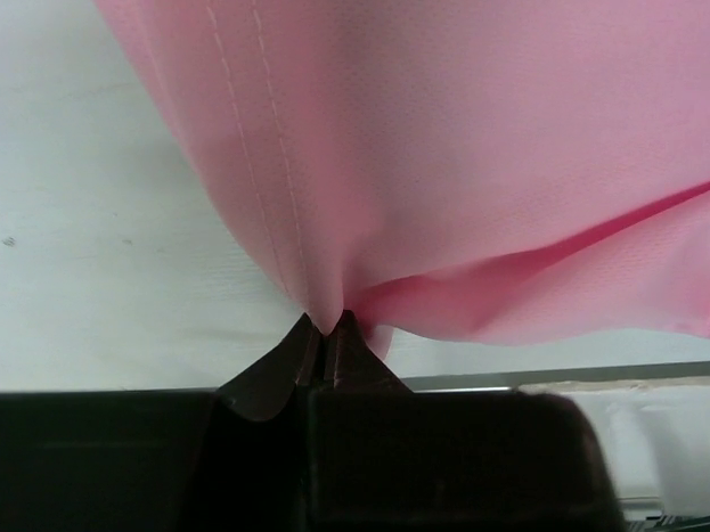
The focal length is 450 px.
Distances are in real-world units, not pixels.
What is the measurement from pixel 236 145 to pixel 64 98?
0.120ft

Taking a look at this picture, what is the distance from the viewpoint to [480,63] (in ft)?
0.28

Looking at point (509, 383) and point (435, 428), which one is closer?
point (435, 428)

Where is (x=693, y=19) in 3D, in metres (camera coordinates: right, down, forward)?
(0.059, -0.043, 0.078)

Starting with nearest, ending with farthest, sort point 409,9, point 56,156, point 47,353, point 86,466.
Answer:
point 86,466, point 409,9, point 56,156, point 47,353

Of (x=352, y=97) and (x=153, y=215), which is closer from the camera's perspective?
(x=352, y=97)

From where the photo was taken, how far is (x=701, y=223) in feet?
0.38

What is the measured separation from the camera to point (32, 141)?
0.10 metres

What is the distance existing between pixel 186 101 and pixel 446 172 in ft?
0.19

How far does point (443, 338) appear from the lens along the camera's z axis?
0.523ft

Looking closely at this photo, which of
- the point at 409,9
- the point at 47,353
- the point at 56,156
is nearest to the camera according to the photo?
the point at 409,9

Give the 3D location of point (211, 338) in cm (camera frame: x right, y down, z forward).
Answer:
(-6.2, 3.1, 19.0)

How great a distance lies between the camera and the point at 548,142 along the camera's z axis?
0.325ft

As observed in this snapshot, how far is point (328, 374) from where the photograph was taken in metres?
0.09

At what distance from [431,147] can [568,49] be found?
31 millimetres

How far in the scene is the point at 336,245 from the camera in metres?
0.12

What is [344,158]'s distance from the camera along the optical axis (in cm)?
10.3

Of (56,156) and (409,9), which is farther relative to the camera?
(56,156)

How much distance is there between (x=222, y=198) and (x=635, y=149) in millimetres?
97

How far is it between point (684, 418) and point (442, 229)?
243 mm

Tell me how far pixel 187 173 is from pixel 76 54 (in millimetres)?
33

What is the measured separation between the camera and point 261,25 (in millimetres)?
79

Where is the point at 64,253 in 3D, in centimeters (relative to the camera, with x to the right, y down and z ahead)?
(-9.3, -0.4, 13.9)
